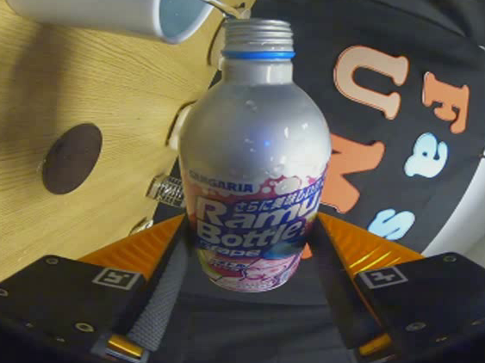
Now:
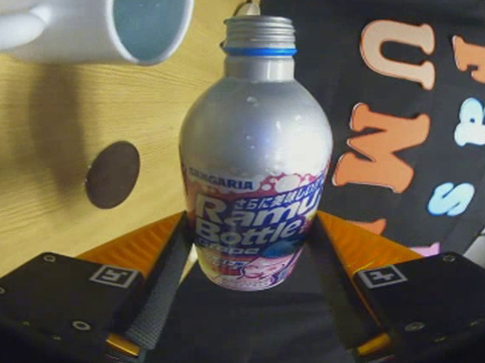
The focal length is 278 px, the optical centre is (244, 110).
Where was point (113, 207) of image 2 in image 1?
[65, 193]
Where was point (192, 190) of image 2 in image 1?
moved
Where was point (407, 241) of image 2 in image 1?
hidden
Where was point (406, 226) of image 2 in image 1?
hidden
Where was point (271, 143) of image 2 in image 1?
moved
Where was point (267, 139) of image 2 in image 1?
moved
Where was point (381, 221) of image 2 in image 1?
hidden
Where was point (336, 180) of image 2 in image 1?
hidden
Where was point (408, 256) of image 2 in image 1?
on the gripper
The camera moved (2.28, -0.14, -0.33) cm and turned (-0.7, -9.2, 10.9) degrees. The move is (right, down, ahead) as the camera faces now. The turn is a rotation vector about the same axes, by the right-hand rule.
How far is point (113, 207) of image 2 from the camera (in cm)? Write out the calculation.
Same point in image 1: (65, 193)
Lens distortion: too large to triangulate
Depth by eye ≈ 29.5 cm
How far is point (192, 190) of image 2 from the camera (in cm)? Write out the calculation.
Same point in image 1: it moved, so can't triangulate
Depth by eye ≈ 11.1 cm
